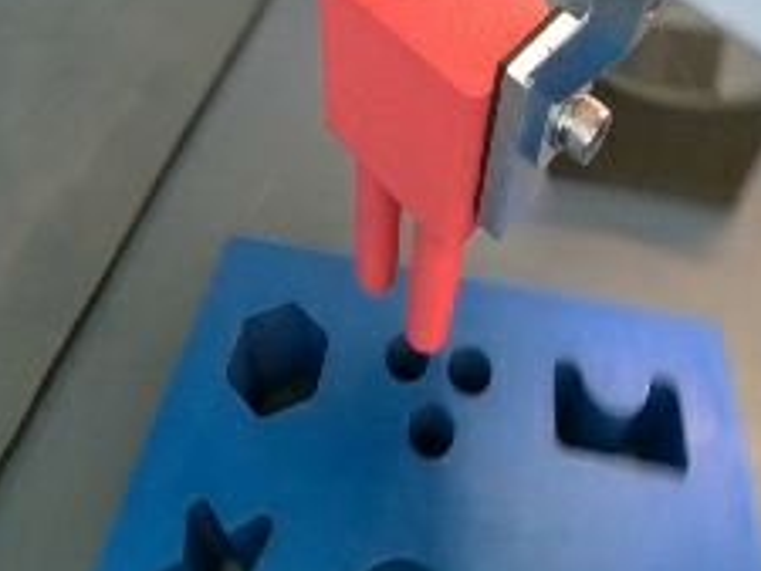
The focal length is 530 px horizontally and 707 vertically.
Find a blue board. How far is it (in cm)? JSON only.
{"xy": [569, 478], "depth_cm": 19.7}
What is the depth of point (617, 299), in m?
0.302
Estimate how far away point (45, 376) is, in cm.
27.2
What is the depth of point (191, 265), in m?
0.316
